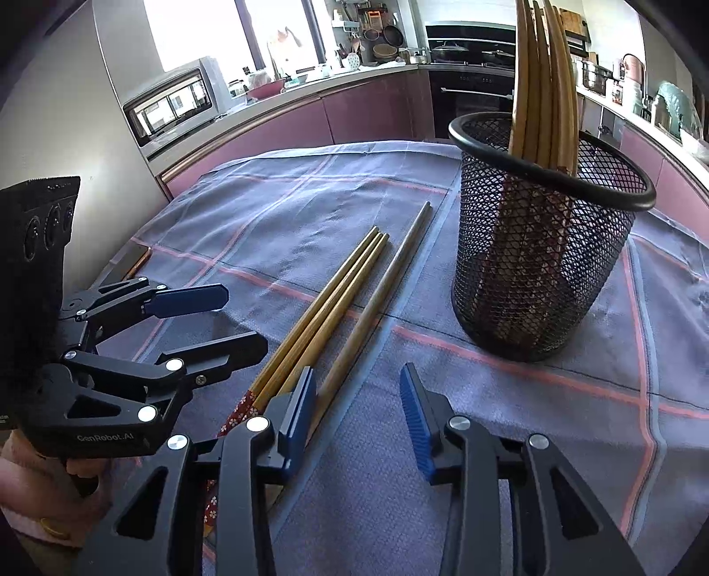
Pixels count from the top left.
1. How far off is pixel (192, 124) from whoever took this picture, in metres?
Its depth is about 0.610 m.
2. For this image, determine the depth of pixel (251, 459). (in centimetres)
The depth is 6.1 cm.
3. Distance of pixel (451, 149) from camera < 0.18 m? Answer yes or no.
No.
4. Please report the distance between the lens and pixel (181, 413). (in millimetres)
Close to 134 mm.
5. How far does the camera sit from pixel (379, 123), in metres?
Close to 1.324 m.
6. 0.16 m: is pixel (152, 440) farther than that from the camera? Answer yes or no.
No.
